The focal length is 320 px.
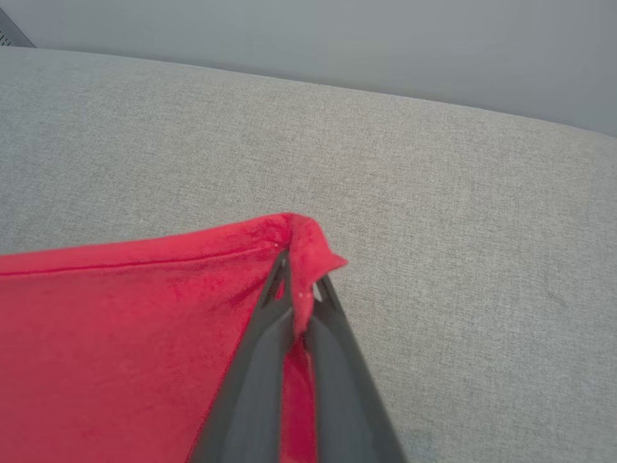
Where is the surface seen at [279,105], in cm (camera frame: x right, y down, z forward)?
(-2.7, -11.9, 29.7)

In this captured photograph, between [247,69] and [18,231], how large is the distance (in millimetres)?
398

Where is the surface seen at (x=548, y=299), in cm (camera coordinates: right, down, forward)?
(17.2, 4.9, 23.5)

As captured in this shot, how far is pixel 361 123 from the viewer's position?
0.958ft

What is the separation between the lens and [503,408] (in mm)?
209

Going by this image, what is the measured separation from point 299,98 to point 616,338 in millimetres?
313

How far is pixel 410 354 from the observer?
216 mm

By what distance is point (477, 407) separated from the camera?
8.18 inches

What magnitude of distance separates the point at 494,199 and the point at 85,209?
331mm

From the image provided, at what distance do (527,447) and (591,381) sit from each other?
65 millimetres

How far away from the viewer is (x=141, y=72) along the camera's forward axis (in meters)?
0.314

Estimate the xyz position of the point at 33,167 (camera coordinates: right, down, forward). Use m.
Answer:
(-0.243, -0.057, 0.256)

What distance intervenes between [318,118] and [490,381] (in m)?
0.244

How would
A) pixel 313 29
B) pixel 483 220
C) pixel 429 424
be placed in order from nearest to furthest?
pixel 429 424 < pixel 483 220 < pixel 313 29

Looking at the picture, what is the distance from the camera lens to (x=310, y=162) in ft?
0.881

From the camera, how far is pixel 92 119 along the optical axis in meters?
0.279

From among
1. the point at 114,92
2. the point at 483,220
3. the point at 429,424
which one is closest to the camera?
the point at 429,424

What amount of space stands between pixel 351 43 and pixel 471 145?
243 mm

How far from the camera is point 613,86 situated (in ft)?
1.261

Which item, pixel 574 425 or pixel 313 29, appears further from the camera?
pixel 313 29

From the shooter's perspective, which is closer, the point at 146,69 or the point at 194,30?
the point at 146,69

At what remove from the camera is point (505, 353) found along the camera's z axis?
0.722 feet
